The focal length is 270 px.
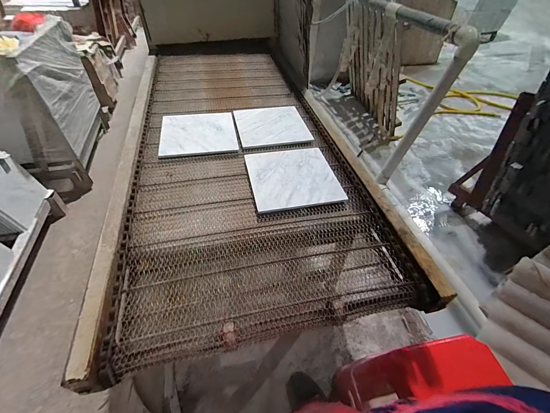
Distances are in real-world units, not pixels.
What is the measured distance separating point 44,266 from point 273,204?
4.509 feet

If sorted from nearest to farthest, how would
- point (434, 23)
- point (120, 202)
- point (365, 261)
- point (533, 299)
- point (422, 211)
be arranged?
1. point (365, 261)
2. point (120, 202)
3. point (533, 299)
4. point (434, 23)
5. point (422, 211)

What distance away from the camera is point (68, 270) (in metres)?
1.43

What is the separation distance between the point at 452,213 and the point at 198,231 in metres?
1.73

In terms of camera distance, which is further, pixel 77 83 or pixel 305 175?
pixel 77 83

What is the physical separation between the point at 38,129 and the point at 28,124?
0.05m

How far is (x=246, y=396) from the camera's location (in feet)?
3.62

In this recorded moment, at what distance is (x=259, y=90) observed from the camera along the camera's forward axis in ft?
4.63

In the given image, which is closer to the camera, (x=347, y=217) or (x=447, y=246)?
(x=347, y=217)

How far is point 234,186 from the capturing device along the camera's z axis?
932 millimetres

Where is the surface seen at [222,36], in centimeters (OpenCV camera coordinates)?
(-35.6, -116.4, 184.6)

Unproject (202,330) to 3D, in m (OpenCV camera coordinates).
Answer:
(-0.162, 0.275, 0.601)

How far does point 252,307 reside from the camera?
0.64 m

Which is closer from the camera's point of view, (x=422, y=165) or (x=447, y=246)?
(x=447, y=246)

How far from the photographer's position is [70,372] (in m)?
0.52

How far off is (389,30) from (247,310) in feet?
6.87

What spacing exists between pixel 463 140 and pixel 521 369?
1.95 metres

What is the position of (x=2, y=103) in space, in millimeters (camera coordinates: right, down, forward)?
(-1390, -523, 1377)

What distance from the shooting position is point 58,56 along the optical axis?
1643 millimetres

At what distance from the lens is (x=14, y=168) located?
4.608 feet

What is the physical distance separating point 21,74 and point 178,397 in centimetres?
166.9

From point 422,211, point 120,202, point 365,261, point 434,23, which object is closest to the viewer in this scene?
point 365,261

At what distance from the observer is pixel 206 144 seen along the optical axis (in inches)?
41.81
